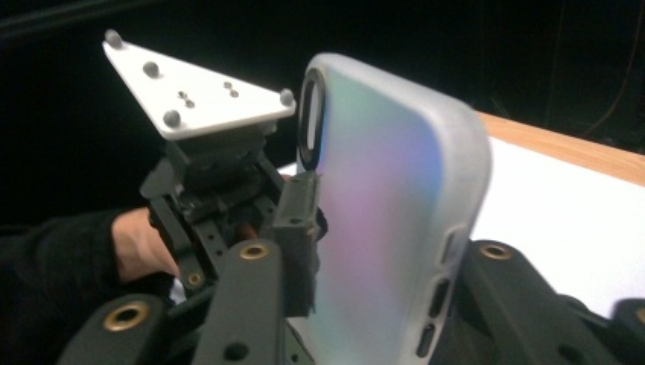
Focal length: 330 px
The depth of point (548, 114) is 136.9 cm.
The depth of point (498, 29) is 129.0 cm.
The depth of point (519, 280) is 6.7 cm.
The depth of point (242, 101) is 16.3 cm.
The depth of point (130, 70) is 15.4 cm.
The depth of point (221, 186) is 18.8 cm.
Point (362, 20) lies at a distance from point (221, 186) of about 112.6 cm.
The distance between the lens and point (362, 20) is 114.1 cm.
